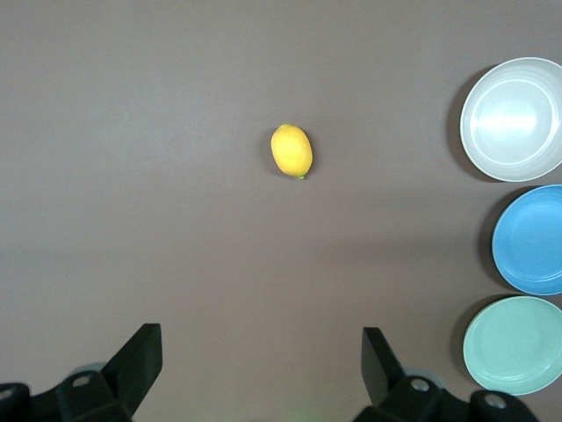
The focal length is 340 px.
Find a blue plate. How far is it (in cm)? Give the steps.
Pixel: (528, 233)
Opposite edges: (526, 192), (526, 292)
Size in the image = 292 - 192 = 100 px
Actual size: about 18.1 cm
Depth = focal length * actual size / size in the image = 340 * 18.1 / 100 = 61.5 cm
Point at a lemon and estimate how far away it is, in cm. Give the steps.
Pixel: (291, 149)
Opposite edges: (291, 125), (291, 175)
Size in the image = 175 - 125 = 50 px
Actual size: about 7.9 cm
Depth = focal length * actual size / size in the image = 340 * 7.9 / 50 = 53.7 cm
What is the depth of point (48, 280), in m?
0.646
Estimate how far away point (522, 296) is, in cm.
61.4
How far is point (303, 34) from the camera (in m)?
0.561
